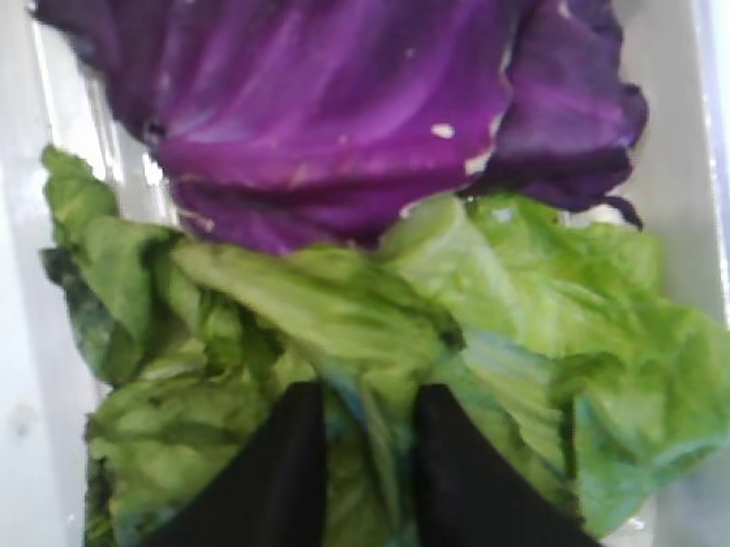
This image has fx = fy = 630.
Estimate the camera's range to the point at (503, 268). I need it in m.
It's 0.126 m away.

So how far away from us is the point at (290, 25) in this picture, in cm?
It's 10.2 cm away.

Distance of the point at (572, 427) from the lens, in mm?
Around 126 mm.

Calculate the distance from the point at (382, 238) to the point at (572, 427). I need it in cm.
roughly 5.5 cm

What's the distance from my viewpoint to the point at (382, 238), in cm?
11.0 cm from the camera.

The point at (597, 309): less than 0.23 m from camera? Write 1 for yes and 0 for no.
1

